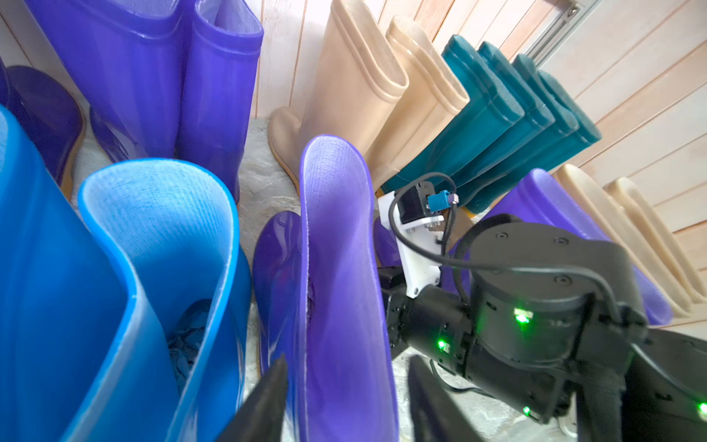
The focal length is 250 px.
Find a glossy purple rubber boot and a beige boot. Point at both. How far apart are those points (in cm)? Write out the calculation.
Glossy purple rubber boot: at (227, 35), depth ≈ 17.7 cm
Beige boot: at (362, 79), depth ≈ 25.1 cm
Gap across the image ≈ 10.2 cm
Depth gap = 25.1 - 17.7 = 7.4 cm
Straight-line distance = √(gap across the image² + depth gap²) = √(10.2² + 7.4²) = 12.6 cm
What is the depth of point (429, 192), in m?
0.211
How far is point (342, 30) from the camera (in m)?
0.266
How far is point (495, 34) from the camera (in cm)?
54.2
